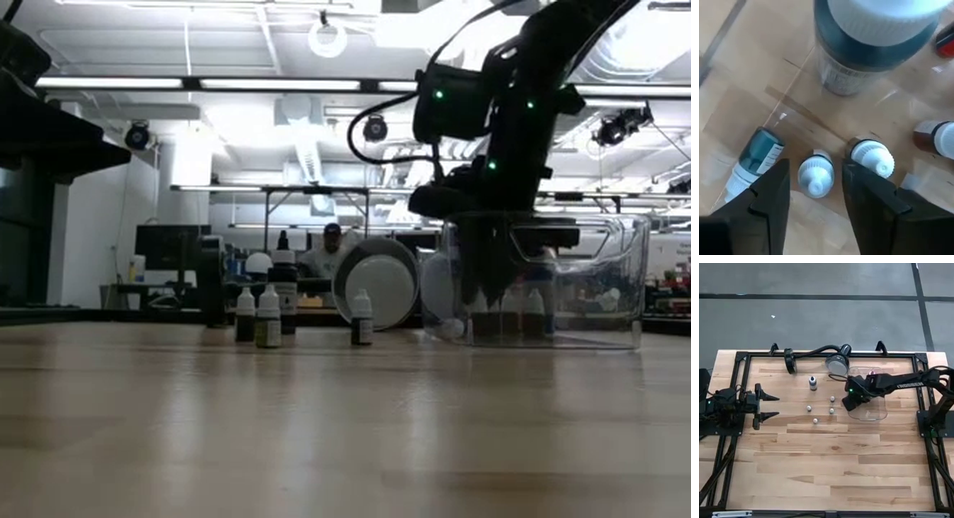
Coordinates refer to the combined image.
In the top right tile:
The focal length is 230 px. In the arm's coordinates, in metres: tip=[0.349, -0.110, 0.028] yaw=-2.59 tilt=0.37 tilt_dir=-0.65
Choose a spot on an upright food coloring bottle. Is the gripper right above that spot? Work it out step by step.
Upright food coloring bottle: pixel (815, 172)
Going straight down, the gripper lands at: (817, 167)
Offset right in the picture ≈ -0.001 m
Offset up in the picture ≈ -0.001 m
Picture right, in the arm's axes = (cos(yaw), sin(yaw)) = (cos(-2.59), sin(-2.59)) = (-0.852, -0.524)
Picture up, in the arm's axes = (-sin(yaw), cos(yaw)) = (0.524, -0.852)
Move = offset right × picture right + offset up × picture up = -0.001 × (-0.852, -0.524) + (-0.001) × (0.524, -0.852) = (0.000, 0.001) m
Target = tip + move = (0.349, -0.110) + (0.000, 0.001) = (0.349, -0.109) m
Distance to move = √(0.000² + 0.001²) = 0.001 m
Lined up (within 0.02 m)? 0.001 < 0.02, so yes
